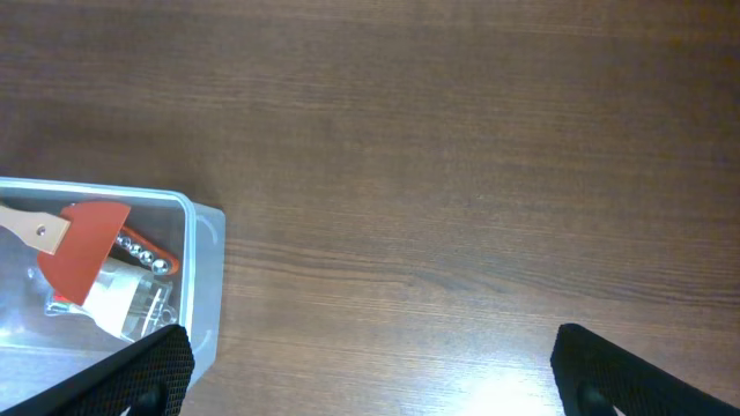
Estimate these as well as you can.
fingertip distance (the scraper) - 0.38 m.
